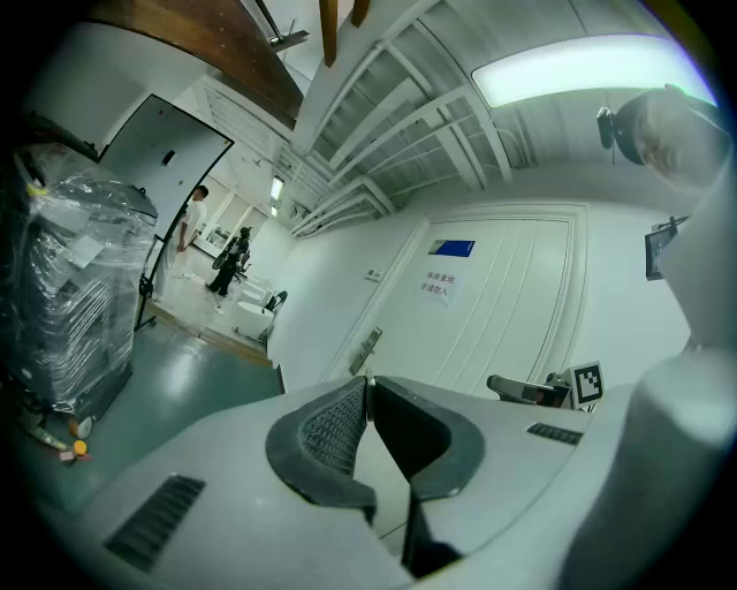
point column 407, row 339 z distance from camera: 3.0 ft.
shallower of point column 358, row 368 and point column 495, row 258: Point column 495, row 258.
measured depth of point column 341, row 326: 4.6 ft.
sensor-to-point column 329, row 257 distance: 8.3 ft.
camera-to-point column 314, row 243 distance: 12.6 ft.
